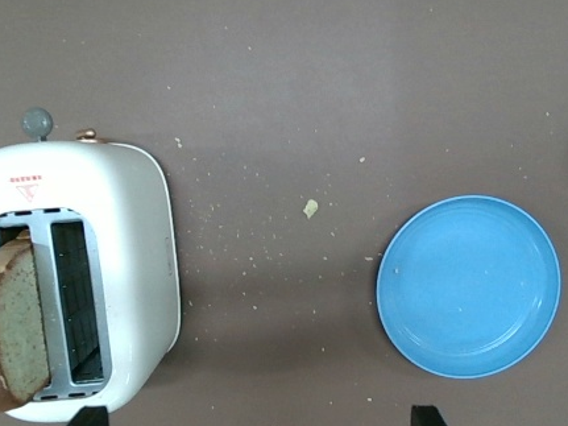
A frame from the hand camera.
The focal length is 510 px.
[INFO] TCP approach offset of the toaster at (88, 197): 225 mm.
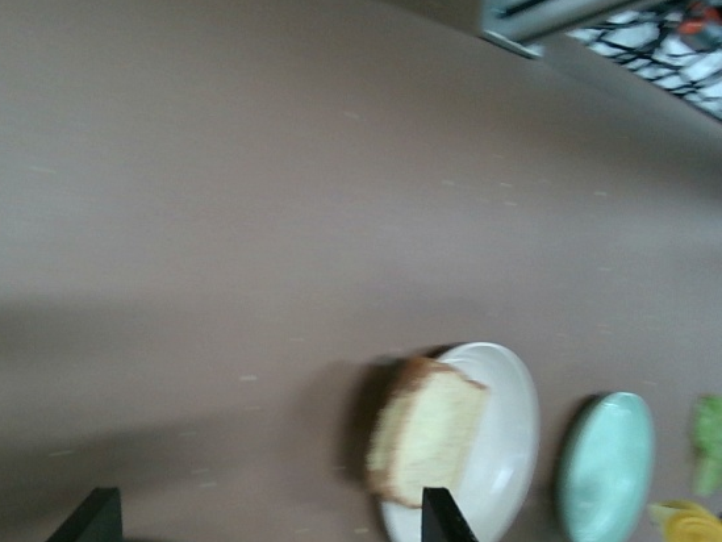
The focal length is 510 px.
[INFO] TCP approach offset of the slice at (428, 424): 196 mm.
